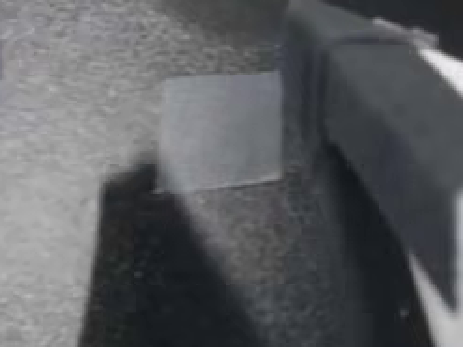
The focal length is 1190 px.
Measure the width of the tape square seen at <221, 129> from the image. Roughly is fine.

19 mm

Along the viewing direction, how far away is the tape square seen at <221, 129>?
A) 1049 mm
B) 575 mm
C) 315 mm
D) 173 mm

D)

